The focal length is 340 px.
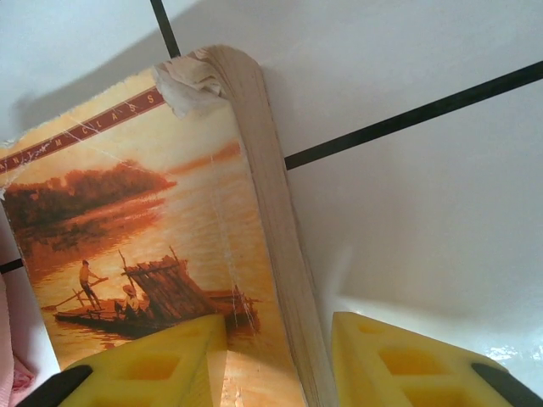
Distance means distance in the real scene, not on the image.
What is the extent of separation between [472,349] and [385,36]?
0.091 m

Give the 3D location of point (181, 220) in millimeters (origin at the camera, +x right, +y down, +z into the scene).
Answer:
(-25, 4, 91)

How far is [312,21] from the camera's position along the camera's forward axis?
0.093 m

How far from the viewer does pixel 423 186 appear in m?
0.091

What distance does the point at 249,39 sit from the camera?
0.328 feet

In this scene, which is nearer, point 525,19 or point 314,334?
point 525,19

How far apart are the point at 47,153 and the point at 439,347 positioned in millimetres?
121

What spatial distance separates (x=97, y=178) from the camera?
0.100 m

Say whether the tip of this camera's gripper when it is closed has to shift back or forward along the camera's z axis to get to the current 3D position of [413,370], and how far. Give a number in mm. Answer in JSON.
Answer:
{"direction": "back", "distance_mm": 21}

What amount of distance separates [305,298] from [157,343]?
0.143ft

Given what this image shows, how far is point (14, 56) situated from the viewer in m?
0.133

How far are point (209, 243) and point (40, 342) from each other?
12.7cm

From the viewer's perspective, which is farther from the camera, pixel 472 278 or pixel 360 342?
pixel 472 278

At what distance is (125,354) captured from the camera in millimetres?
69

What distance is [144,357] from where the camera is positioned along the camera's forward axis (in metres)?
0.071

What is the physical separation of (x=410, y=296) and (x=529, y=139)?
5.1 cm

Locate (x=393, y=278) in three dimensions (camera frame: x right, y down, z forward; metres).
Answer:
(0.036, 0.021, 0.099)

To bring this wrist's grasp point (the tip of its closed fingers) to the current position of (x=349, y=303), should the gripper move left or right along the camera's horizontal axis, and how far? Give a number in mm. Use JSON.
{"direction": "right", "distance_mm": 22}

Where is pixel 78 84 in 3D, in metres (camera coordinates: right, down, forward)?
(-0.072, -0.046, 0.125)

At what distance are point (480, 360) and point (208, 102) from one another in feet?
0.262

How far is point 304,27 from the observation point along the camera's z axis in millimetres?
94

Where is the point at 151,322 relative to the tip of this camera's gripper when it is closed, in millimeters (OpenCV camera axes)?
(-40, 2, 12)

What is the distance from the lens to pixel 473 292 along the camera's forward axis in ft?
0.302

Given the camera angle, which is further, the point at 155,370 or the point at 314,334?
the point at 314,334

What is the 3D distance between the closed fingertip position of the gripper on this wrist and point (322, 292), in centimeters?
2.2
